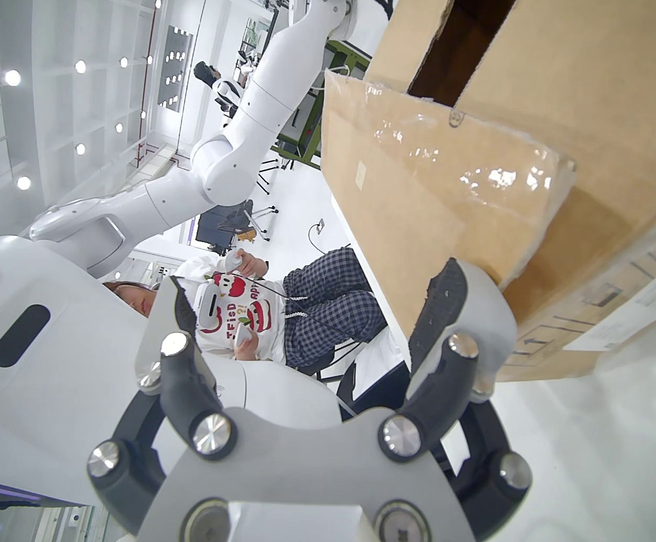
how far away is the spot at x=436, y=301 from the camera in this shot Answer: 3.7 in
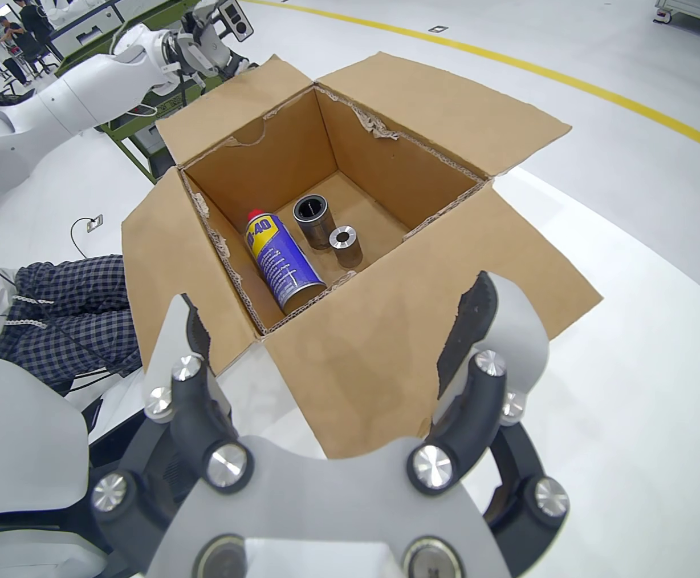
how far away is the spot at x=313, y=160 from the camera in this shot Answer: 17.9 in
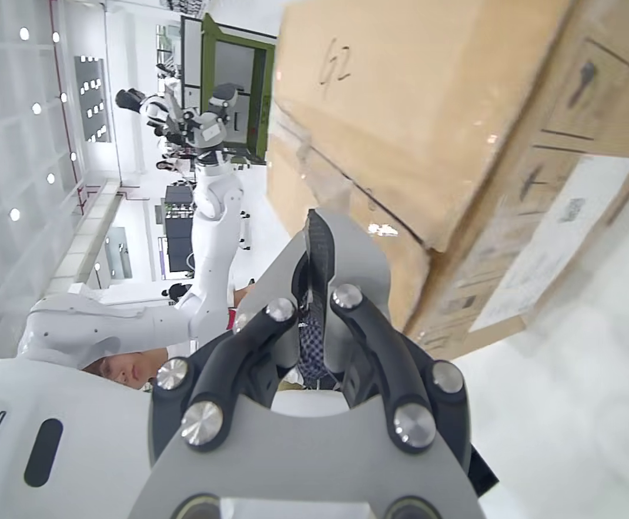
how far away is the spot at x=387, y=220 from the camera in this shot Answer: 6.5 in
